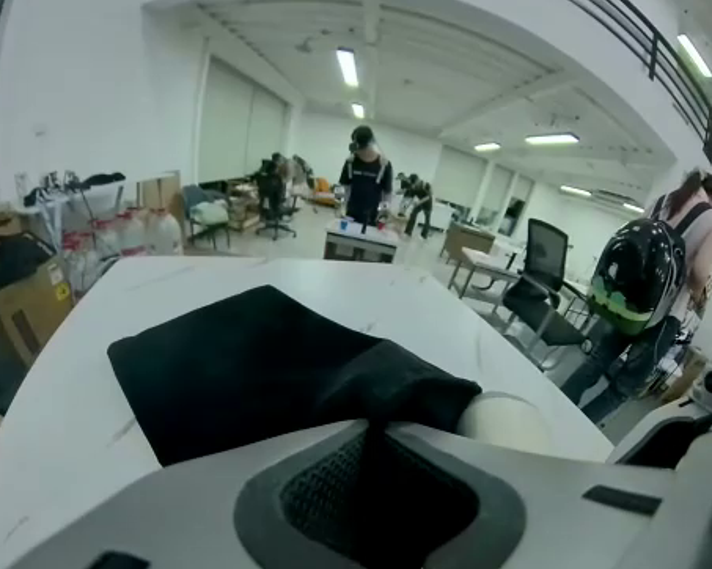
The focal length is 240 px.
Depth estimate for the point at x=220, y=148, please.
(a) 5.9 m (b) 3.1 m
b

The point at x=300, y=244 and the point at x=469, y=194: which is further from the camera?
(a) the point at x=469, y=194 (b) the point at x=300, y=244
a

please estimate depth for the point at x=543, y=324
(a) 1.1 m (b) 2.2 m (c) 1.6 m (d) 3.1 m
a

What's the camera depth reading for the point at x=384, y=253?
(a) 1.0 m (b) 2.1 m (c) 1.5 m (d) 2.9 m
b

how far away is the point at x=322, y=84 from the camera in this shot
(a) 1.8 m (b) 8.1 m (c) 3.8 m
c

